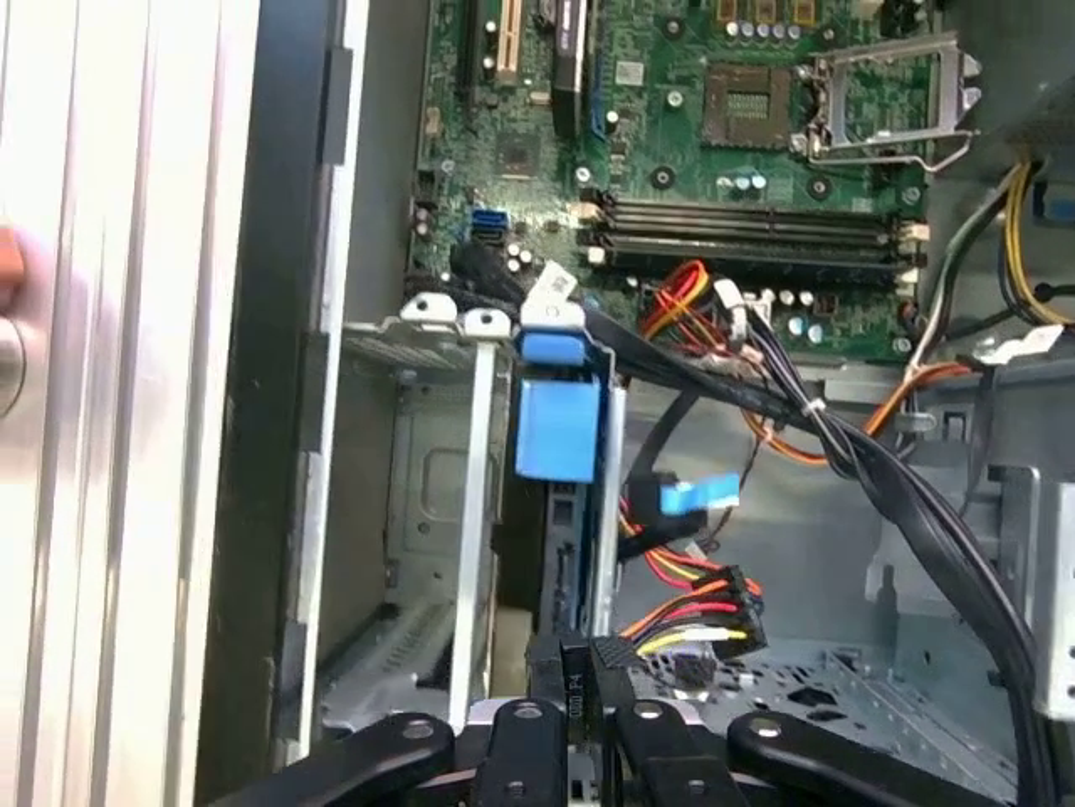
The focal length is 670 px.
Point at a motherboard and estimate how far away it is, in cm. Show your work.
Position in the image: (617, 142)
Endpoints: (418, 158), (925, 182)
Apparent size = sqrt((925 - 418)^2 + (182 - 158)^2) = 508 px
True size ≈ 24.4 cm
Depth = focal length * true size / apparent size = 670 * 24.4 / 508 = 32.2 cm
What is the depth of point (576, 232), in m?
0.309
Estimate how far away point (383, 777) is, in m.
0.093
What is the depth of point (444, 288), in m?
0.295
